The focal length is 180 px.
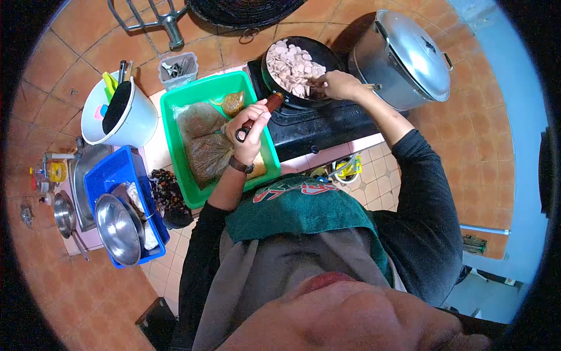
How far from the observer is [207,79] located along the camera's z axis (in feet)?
1.676

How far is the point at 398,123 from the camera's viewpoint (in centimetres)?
30.1

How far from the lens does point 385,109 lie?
0.306 meters

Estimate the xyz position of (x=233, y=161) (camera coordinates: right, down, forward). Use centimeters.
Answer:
(-9.9, -2.4, 36.8)

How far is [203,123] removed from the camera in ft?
1.767

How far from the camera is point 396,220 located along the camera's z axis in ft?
0.803

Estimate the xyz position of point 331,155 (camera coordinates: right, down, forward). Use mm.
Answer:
(206, -70, 699)

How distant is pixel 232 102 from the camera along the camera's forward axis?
577 mm

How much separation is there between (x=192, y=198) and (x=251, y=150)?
29.0 centimetres

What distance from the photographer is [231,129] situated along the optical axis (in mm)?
327

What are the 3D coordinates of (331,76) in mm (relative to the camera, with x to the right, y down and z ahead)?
(118, -220, 357)

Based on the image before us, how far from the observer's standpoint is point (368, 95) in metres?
0.315

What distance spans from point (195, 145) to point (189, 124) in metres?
0.073

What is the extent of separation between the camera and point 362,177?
67.78 inches
